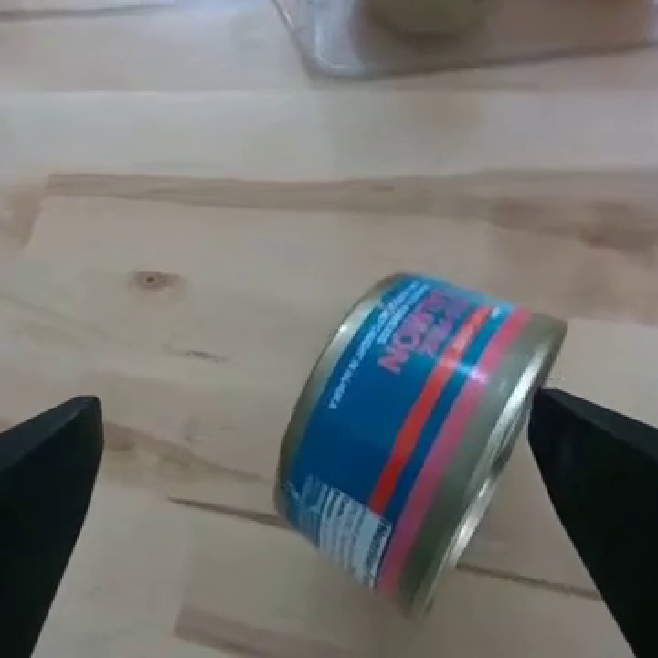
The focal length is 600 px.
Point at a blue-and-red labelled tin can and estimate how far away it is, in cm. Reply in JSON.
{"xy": [415, 439], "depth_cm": 12.4}
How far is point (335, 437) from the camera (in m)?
0.13
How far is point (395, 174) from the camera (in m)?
0.23
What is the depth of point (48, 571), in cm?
8.6
